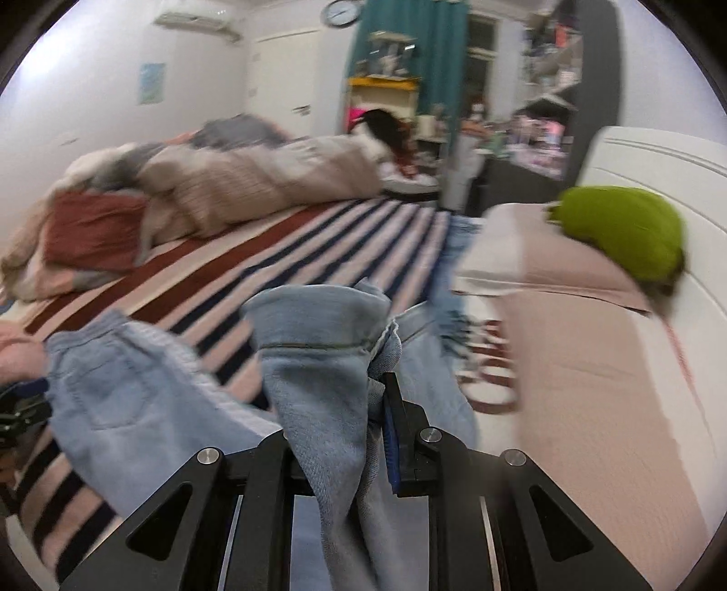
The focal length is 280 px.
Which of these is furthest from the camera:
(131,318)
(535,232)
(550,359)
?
(535,232)

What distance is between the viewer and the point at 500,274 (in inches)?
20.77

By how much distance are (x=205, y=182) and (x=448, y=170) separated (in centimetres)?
246.7

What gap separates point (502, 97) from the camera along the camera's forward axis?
181.0 centimetres

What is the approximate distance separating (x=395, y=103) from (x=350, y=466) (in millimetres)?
2816

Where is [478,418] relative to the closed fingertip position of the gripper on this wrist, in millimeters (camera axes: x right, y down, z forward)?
(155, 103, 188)

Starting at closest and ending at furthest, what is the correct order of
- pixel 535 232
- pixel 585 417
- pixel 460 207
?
pixel 585 417 → pixel 535 232 → pixel 460 207

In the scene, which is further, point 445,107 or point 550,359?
point 445,107

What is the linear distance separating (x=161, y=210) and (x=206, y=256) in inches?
8.47

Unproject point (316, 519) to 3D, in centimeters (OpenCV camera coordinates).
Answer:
(-3.7, 19.2, 20.2)

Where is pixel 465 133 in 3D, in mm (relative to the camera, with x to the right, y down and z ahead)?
(1035, -1680, 2151)

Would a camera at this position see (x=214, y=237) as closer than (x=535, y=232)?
No

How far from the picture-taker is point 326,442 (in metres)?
0.078

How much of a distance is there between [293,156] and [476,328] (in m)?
0.742

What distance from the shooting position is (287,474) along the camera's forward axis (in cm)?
6.6

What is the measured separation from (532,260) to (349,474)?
579 mm

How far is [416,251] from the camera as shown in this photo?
0.707 meters

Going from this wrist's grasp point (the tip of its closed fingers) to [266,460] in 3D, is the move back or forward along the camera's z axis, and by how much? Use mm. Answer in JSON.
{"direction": "back", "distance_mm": 62}

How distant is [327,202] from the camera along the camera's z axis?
37.52 inches

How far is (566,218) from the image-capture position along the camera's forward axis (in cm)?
51.3

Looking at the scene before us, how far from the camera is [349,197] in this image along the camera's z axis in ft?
3.209

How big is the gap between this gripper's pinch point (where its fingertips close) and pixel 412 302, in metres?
0.409

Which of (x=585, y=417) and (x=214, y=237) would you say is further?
(x=214, y=237)

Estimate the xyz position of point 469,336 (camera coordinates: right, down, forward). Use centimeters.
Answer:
(19.2, 4.6, 45.1)

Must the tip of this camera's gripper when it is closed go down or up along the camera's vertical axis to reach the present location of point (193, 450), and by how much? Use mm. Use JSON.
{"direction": "down", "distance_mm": 117}

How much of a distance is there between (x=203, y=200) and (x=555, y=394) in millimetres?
813

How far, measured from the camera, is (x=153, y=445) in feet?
0.745
